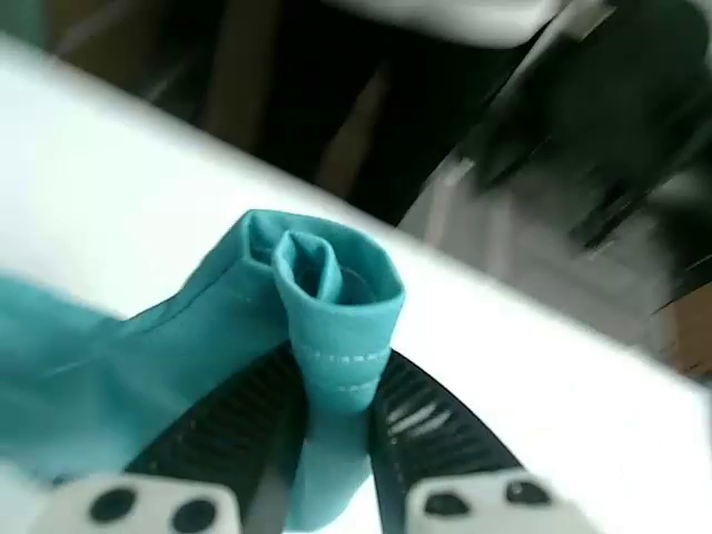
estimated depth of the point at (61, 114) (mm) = 463
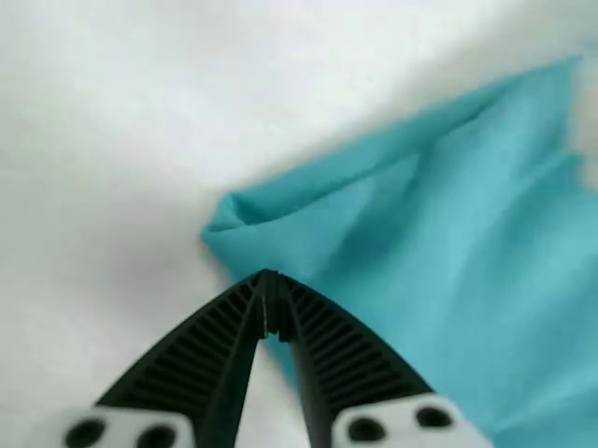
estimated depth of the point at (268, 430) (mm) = 180
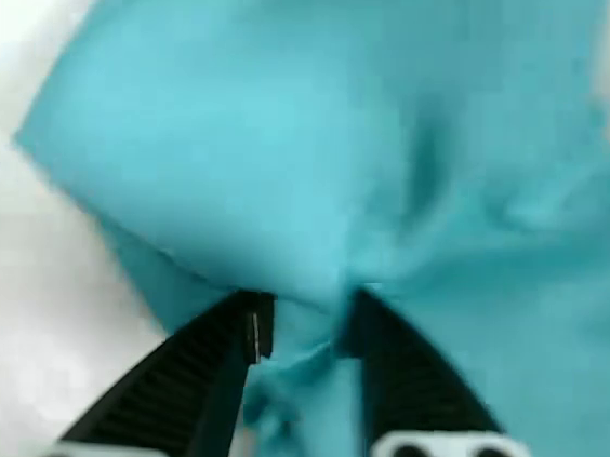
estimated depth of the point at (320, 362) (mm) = 146
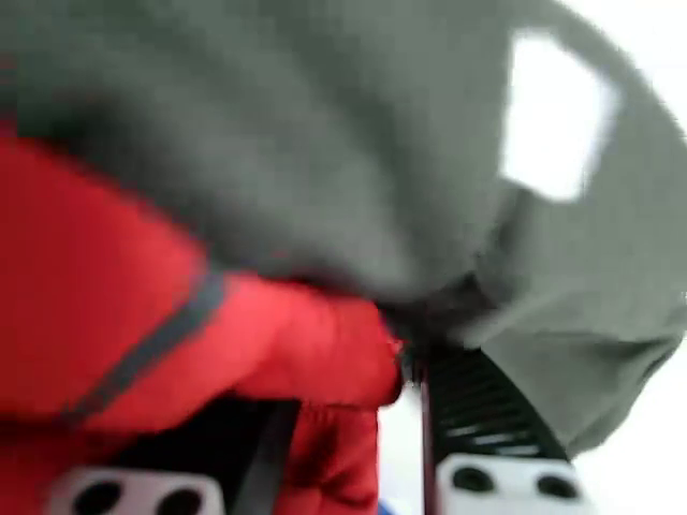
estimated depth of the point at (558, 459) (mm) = 83
